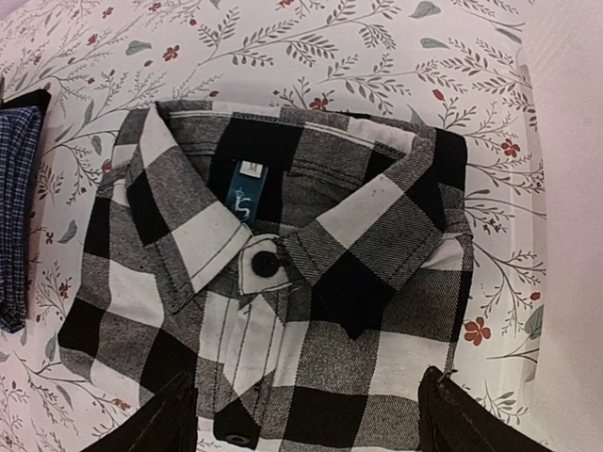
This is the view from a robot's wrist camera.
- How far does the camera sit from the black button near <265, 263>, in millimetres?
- The black button near <265, 263> sits about 149 mm away.
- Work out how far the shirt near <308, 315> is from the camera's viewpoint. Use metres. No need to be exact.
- Maybe 0.16 m.
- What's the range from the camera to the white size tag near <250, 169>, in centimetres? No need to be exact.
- Close to 15 cm.
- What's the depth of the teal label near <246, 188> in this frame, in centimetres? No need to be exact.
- I'd say 15 cm.
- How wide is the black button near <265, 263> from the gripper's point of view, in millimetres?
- Roughly 13 mm.
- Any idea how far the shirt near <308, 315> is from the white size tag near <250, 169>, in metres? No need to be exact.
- The distance is about 0.08 m.
